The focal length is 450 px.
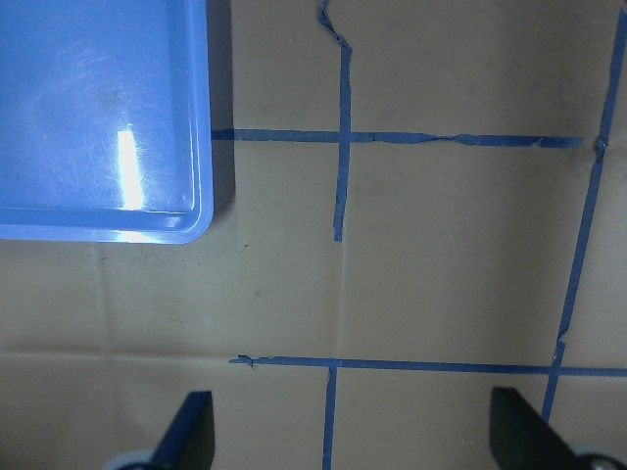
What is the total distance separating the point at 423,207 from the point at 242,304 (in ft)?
0.687

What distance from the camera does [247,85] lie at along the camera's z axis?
0.410 m

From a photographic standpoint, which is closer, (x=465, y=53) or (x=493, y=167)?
(x=465, y=53)

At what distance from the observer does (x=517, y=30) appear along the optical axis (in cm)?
39.2

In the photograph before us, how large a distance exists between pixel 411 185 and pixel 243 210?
0.540ft

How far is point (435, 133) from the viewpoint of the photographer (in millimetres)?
419

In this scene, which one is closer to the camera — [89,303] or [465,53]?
[465,53]

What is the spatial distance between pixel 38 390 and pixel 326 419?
0.327 metres

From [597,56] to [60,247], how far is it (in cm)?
54.0

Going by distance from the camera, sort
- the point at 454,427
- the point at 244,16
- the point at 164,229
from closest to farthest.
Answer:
the point at 244,16, the point at 164,229, the point at 454,427

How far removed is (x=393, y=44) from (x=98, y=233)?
0.319m

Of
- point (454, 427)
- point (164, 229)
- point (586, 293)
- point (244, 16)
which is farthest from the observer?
point (454, 427)

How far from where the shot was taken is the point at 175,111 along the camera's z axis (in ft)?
1.371

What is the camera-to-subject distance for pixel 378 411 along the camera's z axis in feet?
1.657

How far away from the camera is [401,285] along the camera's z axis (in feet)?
1.515

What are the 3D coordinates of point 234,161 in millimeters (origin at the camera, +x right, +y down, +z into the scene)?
(-81, -67, 430)

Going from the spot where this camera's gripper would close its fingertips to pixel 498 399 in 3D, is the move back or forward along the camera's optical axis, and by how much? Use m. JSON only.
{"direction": "back", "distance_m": 0.021}

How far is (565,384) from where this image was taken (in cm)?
49.0

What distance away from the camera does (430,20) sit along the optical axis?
0.392 metres

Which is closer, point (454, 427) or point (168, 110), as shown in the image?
point (168, 110)

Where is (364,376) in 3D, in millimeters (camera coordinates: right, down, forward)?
(49, 158, 493)

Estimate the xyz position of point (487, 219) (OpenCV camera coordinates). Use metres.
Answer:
(0.163, -0.012, 0.441)

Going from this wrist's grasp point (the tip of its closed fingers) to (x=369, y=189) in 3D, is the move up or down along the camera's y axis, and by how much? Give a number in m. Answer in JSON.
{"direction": "up", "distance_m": 0.101}

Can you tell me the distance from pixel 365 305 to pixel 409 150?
16.4 centimetres

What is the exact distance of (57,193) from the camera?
0.443 meters

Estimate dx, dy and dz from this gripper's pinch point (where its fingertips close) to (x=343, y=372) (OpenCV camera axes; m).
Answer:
(0.015, 0.093, 0.332)

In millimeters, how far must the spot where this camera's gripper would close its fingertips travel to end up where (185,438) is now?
64
